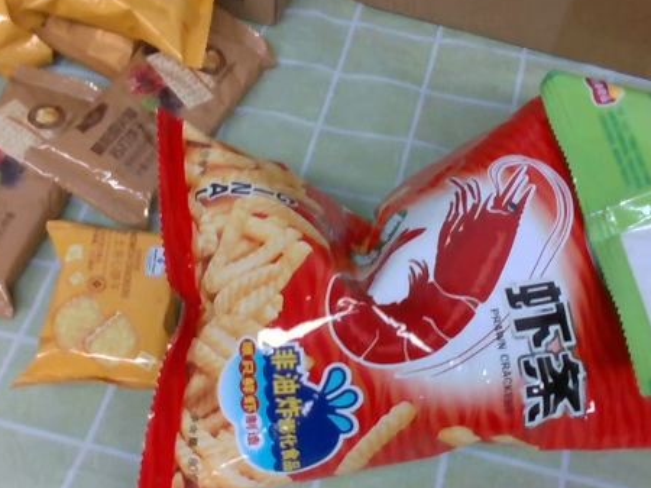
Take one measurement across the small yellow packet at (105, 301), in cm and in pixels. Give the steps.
Physical span ≈ 6.7 cm
Edge pixels: (89, 380), (120, 231)
Span in the image = √((120 - 89)² + (380 - 231)²) = 152 px
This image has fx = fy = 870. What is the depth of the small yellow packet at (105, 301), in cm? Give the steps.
Depth = focal length × physical span / span in the image = 870 × 6.7 / 152 = 38.3 cm
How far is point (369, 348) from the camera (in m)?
0.306
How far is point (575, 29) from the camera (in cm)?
46.0
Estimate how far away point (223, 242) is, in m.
0.327
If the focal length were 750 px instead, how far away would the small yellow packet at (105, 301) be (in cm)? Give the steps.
Depth = focal length × physical span / span in the image = 750 × 6.7 / 152 = 33.1 cm
